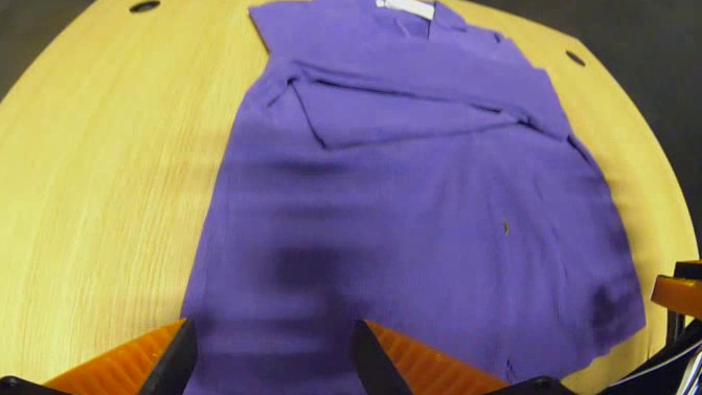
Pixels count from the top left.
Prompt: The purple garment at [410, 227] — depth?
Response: 23.9 centimetres

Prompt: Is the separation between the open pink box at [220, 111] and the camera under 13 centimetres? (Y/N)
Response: open pink box not found

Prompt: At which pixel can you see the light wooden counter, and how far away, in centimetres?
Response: [75, 205], 20.4 centimetres

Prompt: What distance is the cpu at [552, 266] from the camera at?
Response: not in view

